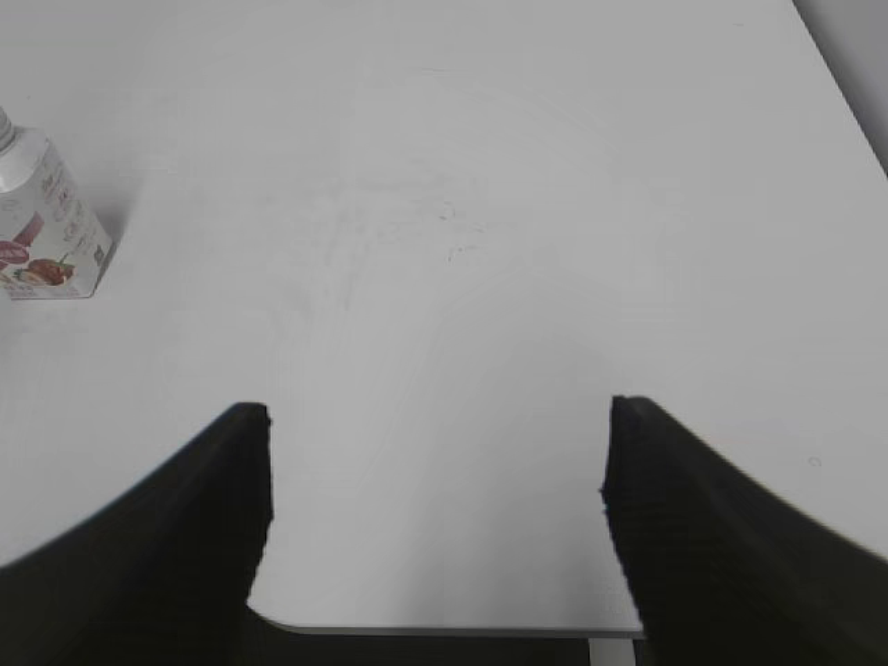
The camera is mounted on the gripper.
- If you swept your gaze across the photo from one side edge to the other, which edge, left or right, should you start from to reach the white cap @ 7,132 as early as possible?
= left
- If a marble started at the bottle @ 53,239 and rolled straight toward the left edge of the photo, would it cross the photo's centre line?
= no
